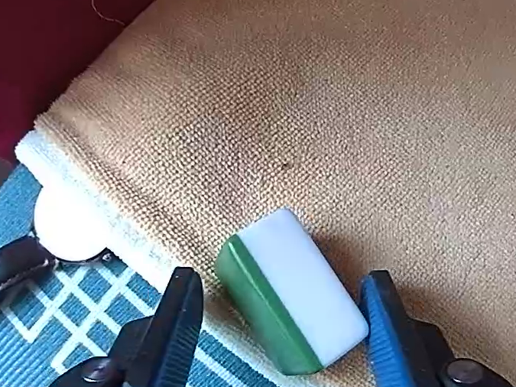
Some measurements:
If the green-and-white block near <301, 291> were pushed sideways until it fit snugly against the brown-strapped watch near <11, 283>, which way would it travel in the photo, right or left?
Left
If you guide a person sharing the camera's view toward the brown-strapped watch near <11, 283> by clock directions, with 12 straight ahead, is it closer to 3 o'clock or 9 o'clock?
9 o'clock
Suppose you stand behind the camera facing the same way. Which shoulder, left or right, is the paw-print cloth near <431, 115> farther from?
Left
Which half of the frame is the better place to drop a tool that must not touch the part of the paw-print cloth near <431, 115>, left or right?
Left
